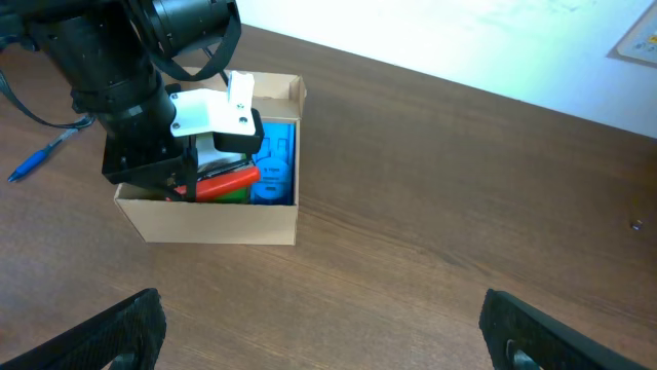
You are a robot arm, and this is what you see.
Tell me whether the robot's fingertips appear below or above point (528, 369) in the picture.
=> above
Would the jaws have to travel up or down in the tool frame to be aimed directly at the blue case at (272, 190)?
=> down
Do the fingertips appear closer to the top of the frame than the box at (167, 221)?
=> no
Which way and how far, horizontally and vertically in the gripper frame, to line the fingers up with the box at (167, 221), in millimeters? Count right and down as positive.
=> (-182, 125)
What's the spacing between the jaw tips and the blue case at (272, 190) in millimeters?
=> 333
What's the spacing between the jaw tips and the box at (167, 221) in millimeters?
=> 336
